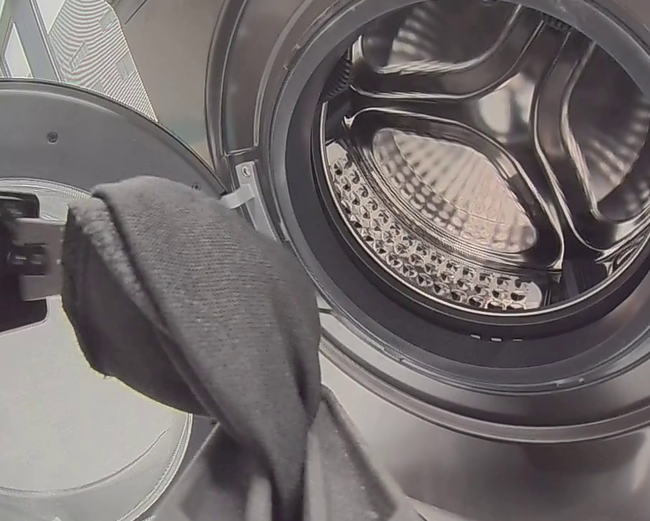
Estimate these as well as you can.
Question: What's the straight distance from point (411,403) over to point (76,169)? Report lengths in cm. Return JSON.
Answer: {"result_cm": 38.2}

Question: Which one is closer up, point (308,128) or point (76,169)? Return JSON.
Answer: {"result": "point (76,169)"}

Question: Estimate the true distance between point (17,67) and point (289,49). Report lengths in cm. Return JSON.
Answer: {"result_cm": 345.7}

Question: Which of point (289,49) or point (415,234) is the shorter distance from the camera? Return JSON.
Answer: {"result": "point (289,49)"}

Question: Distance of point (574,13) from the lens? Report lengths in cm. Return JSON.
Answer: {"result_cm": 14.1}

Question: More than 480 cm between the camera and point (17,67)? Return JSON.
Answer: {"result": false}

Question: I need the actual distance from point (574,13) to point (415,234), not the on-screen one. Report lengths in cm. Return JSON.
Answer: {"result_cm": 34.7}

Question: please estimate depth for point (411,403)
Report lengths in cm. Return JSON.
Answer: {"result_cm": 38.7}

